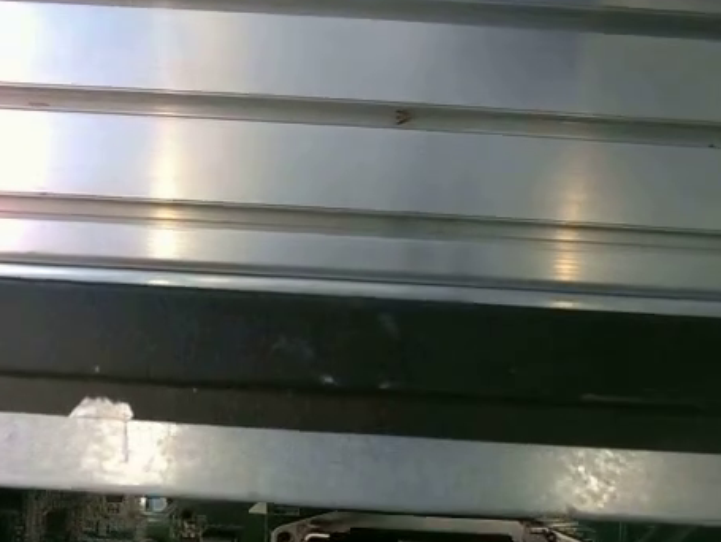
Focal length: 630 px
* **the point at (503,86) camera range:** 239 mm.
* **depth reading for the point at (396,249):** 235 mm.
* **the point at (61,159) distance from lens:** 227 mm.
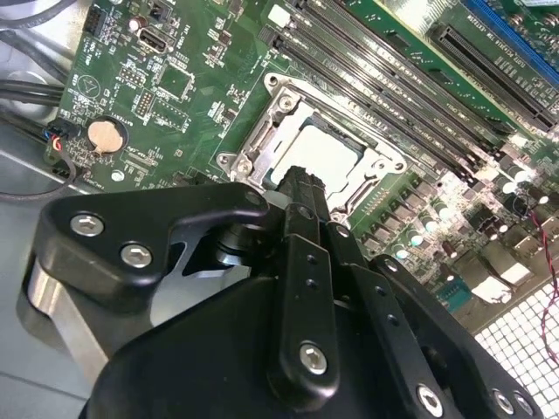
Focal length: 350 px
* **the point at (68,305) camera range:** 66 mm.
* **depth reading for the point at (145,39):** 170 mm.
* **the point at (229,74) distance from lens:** 189 mm.
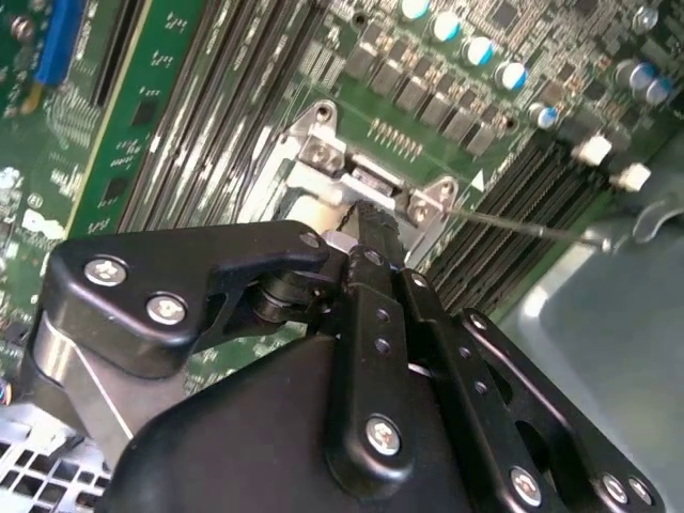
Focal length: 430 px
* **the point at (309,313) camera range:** 113 mm.
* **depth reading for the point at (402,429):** 65 mm.
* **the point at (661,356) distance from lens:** 133 mm.
